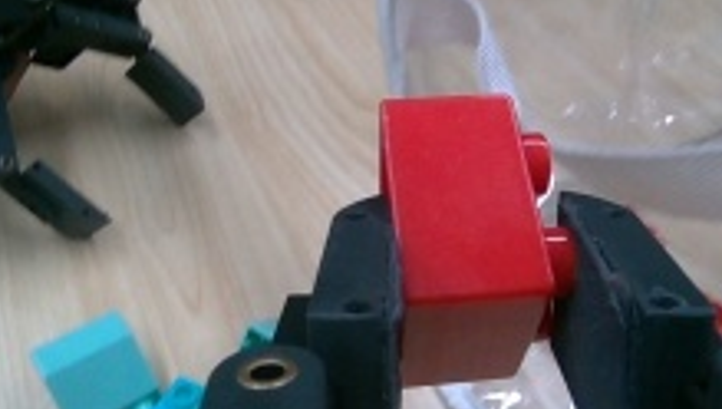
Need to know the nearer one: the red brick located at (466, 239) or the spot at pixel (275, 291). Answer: red brick located at (466, 239)
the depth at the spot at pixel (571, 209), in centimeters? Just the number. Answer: 10.6
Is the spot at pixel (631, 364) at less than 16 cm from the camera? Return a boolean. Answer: true
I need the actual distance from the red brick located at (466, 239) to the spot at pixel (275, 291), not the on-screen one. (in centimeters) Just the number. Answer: 22.4
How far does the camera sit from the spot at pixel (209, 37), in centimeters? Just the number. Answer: 45.6
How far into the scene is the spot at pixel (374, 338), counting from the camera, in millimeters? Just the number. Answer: 74
